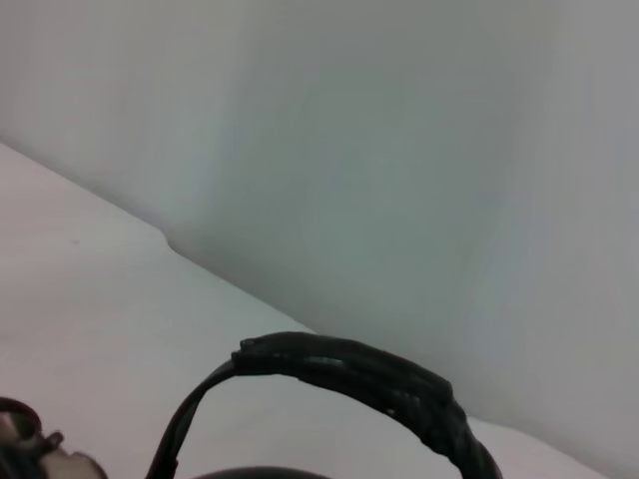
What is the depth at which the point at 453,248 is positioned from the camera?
47.3 cm

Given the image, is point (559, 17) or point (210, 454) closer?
point (210, 454)

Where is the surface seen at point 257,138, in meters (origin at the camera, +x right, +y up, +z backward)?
(-0.065, 0.096, -0.567)

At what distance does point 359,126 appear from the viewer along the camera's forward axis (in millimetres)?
503

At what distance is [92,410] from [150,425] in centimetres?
3.5

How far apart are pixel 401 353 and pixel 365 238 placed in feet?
0.337

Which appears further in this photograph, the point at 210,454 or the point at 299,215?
the point at 299,215

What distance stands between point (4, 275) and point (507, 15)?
0.426 metres

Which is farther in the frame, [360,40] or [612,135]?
[360,40]

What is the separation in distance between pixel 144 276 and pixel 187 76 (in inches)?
8.22

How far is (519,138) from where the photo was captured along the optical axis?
1.417 feet

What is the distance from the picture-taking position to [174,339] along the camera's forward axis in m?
0.453

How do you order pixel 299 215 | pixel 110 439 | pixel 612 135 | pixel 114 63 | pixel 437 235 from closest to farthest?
1. pixel 110 439
2. pixel 612 135
3. pixel 437 235
4. pixel 299 215
5. pixel 114 63

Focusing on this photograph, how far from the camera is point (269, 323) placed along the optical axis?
1.672 ft

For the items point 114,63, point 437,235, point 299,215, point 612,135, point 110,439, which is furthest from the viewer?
point 114,63

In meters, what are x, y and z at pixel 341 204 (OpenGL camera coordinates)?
(0.014, 0.032, -0.524)

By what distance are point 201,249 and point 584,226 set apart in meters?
0.371

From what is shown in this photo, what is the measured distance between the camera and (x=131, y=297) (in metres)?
0.496

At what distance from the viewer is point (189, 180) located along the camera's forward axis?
2.048ft

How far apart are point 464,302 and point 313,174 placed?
17.3 centimetres

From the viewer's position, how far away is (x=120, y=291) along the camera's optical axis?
0.503 meters

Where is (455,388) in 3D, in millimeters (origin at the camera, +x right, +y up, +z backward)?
(104, -119, -490)

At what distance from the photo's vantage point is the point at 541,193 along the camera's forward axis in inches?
16.91
